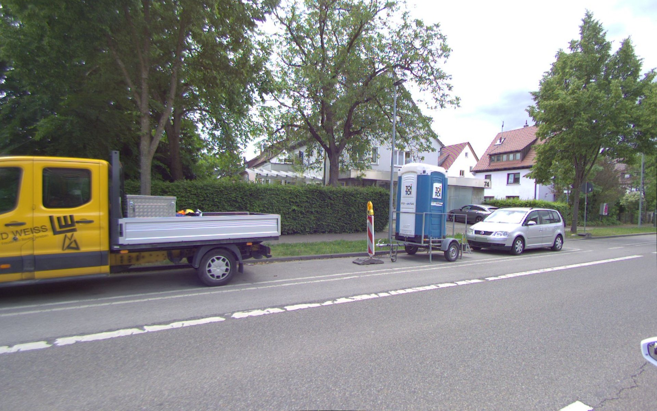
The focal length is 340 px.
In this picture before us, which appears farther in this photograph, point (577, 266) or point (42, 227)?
point (577, 266)

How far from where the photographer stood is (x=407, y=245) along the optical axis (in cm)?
1117

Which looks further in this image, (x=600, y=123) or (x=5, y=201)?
(x=600, y=123)

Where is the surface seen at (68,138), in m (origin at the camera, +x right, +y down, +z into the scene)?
(-7.70, -1.96, 9.89)

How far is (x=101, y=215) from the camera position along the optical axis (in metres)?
5.49

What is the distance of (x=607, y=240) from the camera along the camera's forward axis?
16.2 metres

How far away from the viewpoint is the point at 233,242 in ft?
22.6

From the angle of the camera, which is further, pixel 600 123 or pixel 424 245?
pixel 600 123

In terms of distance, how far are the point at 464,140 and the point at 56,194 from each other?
59792 millimetres

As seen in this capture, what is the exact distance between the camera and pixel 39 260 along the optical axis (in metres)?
5.03

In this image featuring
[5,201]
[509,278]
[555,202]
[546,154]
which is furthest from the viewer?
[555,202]

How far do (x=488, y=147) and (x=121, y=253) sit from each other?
174ft

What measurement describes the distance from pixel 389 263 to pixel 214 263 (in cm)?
455

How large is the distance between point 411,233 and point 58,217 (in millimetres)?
8103

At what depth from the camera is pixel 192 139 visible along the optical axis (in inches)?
781

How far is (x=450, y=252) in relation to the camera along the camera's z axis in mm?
9991

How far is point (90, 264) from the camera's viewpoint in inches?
211

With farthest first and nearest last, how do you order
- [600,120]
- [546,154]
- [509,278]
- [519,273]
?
[546,154] → [600,120] → [519,273] → [509,278]

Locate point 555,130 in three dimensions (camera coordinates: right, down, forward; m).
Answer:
(14.04, -4.65, 21.06)

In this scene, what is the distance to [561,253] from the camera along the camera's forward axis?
37.5ft

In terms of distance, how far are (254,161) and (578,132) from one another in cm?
3941

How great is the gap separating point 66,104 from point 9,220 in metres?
7.36

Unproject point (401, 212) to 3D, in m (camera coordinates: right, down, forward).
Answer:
(2.12, 0.13, 10.13)
